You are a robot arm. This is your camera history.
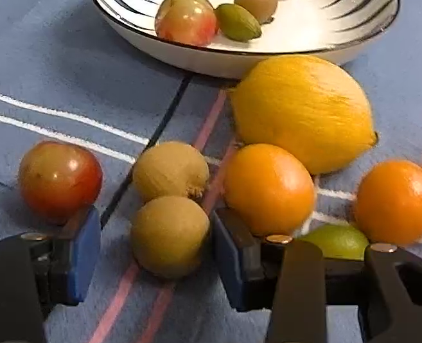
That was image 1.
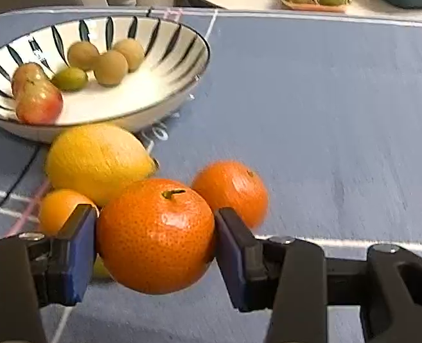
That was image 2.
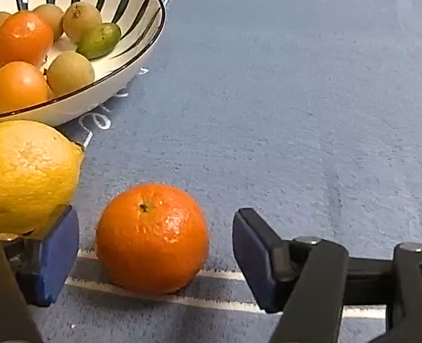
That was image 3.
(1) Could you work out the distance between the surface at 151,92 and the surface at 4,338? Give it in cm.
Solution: Roughly 21.8 centimetres.
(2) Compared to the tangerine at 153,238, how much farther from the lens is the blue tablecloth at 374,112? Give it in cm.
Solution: 10.7 centimetres.
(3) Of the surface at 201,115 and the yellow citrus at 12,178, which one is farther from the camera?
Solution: The surface at 201,115 sits farther back.
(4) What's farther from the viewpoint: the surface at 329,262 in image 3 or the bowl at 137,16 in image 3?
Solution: The bowl at 137,16 in image 3 is further away.
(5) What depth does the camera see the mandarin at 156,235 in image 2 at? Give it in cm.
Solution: Estimated at 13.0 centimetres.
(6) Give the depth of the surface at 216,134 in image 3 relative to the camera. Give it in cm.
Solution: The camera is 23.8 centimetres from the surface at 216,134 in image 3.
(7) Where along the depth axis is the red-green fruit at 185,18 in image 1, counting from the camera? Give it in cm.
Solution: It's roughly 23.0 centimetres from the lens.
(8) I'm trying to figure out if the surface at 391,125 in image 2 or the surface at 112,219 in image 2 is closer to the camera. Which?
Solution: The surface at 112,219 in image 2.
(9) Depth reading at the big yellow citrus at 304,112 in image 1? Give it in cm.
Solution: It's roughly 17.4 centimetres from the lens.
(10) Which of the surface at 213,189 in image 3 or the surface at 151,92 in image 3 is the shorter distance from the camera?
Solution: It's the surface at 213,189 in image 3.
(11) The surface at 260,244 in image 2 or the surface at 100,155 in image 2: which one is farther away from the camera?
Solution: The surface at 100,155 in image 2 is deeper.
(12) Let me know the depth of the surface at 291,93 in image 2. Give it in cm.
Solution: Around 36.1 centimetres.
